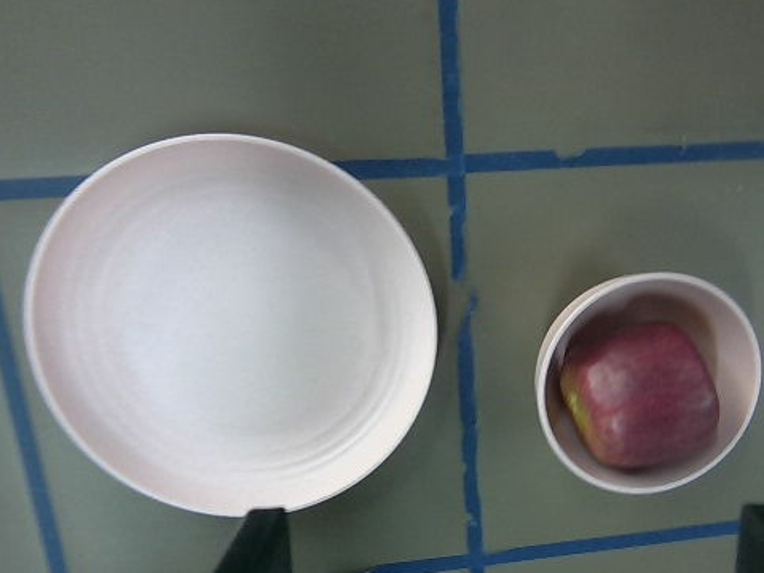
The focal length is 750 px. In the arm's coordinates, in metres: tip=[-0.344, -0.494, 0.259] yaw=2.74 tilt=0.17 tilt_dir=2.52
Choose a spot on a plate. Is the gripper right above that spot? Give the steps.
Plate: at (230, 324)
Where the gripper would land: (416, 315)
Error right in the image ≈ -0.096 m
Error up in the image ≈ -0.004 m
Image right, in the arm's axes = (cos(yaw), sin(yaw)) = (cos(2.74), sin(2.74)) = (-0.920, 0.391)
Image up, in the arm's axes = (-sin(yaw), cos(yaw)) = (-0.391, -0.920)
Move = error right · image right + error up · image up = -0.096 · (-0.920, 0.391) + (-0.004) · (-0.391, -0.920) = (0.090, -0.034) m
Goal = tip + move = (-0.344, -0.494) + (0.090, -0.034) = (-0.254, -0.528) m
Distance to move = √(0.090² + (-0.034)²) = 0.096 m
Lined up (within 0.02 m)? 0.096 ≥ 0.02, so no
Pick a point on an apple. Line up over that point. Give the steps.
Apple: at (638, 388)
Where the gripper would land: (416, 315)
Error right in the image ≈ 0.105 m
Error up in the image ≈ -0.035 m
Image right, in the arm's axes = (cos(yaw), sin(yaw)) = (cos(2.74), sin(2.74)) = (-0.920, 0.391)
Image up, in the arm's axes = (-sin(yaw), cos(yaw)) = (-0.391, -0.920)
Move = error right · image right + error up · image up = 0.105 · (-0.920, 0.391) + (-0.035) · (-0.391, -0.920) = (-0.083, 0.073) m
Goal = tip + move = (-0.344, -0.494) + (-0.083, 0.073) = (-0.427, -0.421) m
Distance to move = √((-0.083)² + 0.073²) = 0.111 m
Lined up to begin with (within 0.02 m)? 0.111 ≥ 0.02, so no
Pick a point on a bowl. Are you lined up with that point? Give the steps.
Bowl: at (691, 302)
Where the gripper would land: (416, 315)
Error right in the image ≈ 0.145 m
Error up in the image ≈ 0.002 m
Image right, in the arm's axes = (cos(yaw), sin(yaw)) = (cos(2.74), sin(2.74)) = (-0.920, 0.391)
Image up, in the arm's axes = (-sin(yaw), cos(yaw)) = (-0.391, -0.920)
Move = error right · image right + error up · image up = 0.145 · (-0.920, 0.391) + 0.002 · (-0.391, -0.920) = (-0.134, 0.055) m
Goal = tip + move = (-0.344, -0.494) + (-0.134, 0.055) = (-0.478, -0.439) m
Distance to move = √((-0.134)² + 0.055²) = 0.145 m
Lined up (within 0.02 m)? 0.145 ≥ 0.02, so no
